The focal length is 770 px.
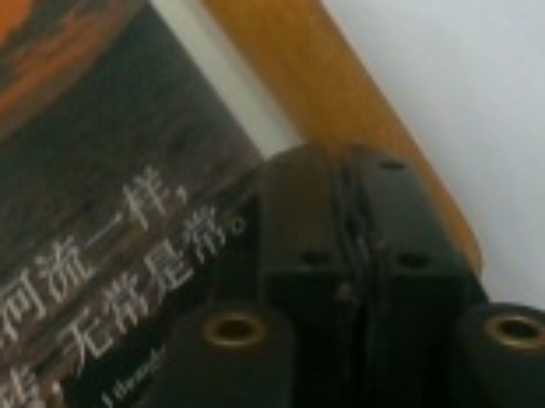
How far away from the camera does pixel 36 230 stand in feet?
0.377

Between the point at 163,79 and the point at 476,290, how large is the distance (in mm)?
67

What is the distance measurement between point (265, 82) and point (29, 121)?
0.040m

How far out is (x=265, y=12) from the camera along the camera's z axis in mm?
132

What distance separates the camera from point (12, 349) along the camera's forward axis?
0.353 ft

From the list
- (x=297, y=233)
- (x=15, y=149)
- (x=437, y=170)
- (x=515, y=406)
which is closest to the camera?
(x=515, y=406)

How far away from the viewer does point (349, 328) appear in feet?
0.260

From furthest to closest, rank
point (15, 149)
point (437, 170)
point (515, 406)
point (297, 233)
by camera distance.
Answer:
1. point (437, 170)
2. point (15, 149)
3. point (297, 233)
4. point (515, 406)

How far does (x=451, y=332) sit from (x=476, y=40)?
9.8 centimetres

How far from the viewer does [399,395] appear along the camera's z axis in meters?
0.079

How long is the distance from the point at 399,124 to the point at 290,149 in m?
0.027

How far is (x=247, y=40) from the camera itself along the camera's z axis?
5.22 inches

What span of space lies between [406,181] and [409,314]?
0.025 meters

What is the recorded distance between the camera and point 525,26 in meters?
0.160

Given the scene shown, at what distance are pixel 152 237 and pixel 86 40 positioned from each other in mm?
35

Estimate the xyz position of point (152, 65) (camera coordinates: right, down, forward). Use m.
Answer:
(-0.020, -0.023, 0.128)

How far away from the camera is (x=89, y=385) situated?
0.347 feet

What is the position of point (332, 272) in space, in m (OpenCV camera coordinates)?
(0.006, 0.007, 0.079)

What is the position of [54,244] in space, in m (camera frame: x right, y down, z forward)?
(-0.033, 0.006, 0.115)

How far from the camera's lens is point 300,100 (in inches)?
5.17

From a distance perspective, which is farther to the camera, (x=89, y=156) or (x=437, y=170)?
(x=437, y=170)

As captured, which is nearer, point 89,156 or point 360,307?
point 360,307

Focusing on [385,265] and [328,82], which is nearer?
[385,265]
